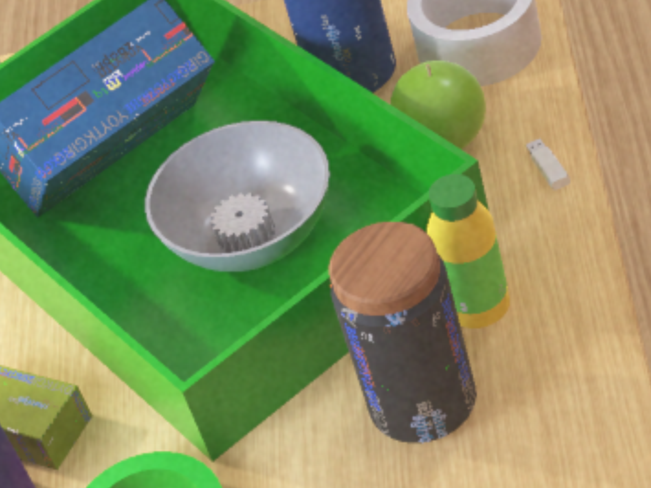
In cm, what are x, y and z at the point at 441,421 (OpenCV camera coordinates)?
(7.4, 11.3, 116.8)

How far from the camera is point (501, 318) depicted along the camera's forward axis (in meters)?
1.25

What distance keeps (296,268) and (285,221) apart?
1.82 inches

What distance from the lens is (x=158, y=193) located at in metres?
1.34

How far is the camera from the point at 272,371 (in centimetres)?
121.0

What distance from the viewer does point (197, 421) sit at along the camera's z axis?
1.18m

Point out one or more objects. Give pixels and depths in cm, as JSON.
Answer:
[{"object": "bowl", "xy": [233, 171], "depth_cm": 137.0}, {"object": "jar", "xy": [402, 331], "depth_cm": 110.1}, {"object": "box", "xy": [33, 411], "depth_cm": 123.1}]

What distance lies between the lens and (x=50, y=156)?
1.32 m

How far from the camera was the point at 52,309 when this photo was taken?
4.325 feet

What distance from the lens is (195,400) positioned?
1173mm

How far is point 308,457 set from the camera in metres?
1.20

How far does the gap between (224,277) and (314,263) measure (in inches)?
2.61

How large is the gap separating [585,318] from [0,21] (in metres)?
1.65

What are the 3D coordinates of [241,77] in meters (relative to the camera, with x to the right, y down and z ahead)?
(-0.067, -0.133, 1.472)
